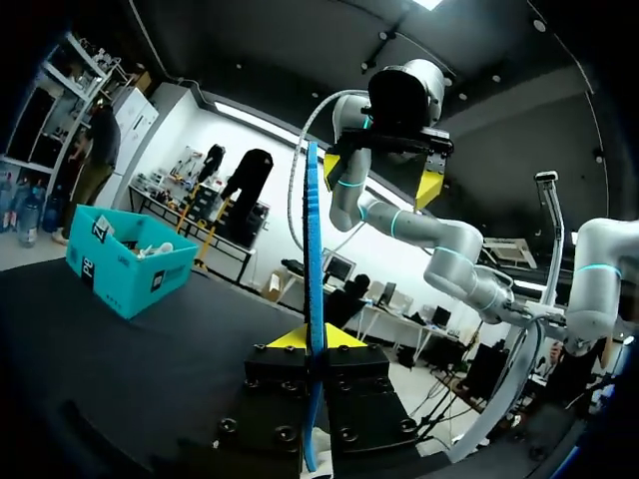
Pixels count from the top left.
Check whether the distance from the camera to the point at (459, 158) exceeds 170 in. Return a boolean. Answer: false
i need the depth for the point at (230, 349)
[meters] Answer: 0.464 m
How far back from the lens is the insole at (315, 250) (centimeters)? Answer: 8.6 cm
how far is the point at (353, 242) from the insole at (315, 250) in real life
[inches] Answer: 137.0 in
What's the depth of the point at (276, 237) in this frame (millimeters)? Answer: 3238 mm
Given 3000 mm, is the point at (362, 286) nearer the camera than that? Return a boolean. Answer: true
